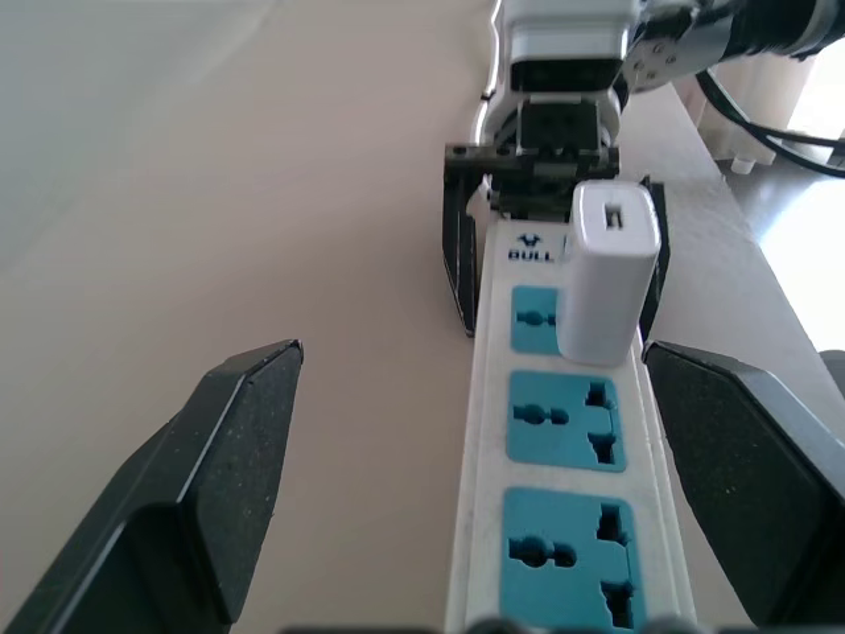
### Does the white charger span more than 4 centimeters in width?
No.

### Against the power strip, is the white charger down or up in the picture?
Up.

